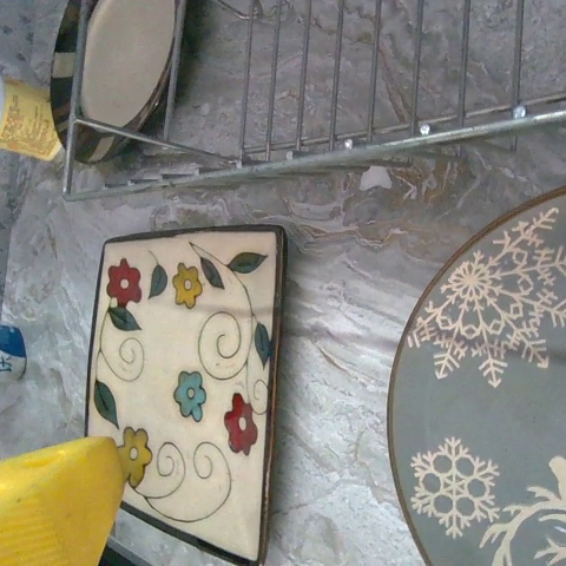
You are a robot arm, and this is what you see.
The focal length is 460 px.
**Question:** The square flowered plate located at (189, 321) - right of the hand or not? Write 1 for yes and 0 for no.
**Answer:** 0

**Question:** How far forward must the end effector still travel before its fingertips come level with the square flowered plate located at (189, 321)?
**Answer:** Approximately 22.9 cm

